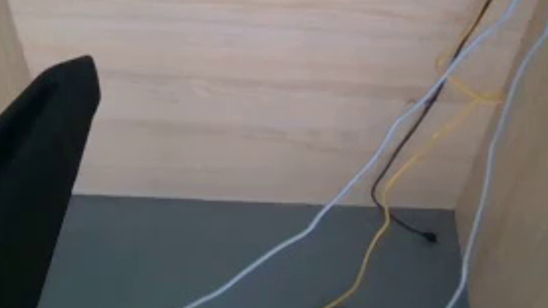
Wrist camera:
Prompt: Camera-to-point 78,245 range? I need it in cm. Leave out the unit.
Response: 118.4

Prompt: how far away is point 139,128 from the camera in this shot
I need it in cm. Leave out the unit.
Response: 110.8

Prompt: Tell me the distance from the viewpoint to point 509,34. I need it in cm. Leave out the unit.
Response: 91.1

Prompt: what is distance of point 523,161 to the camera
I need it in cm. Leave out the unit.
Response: 91.9

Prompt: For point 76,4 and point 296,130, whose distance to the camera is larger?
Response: point 296,130

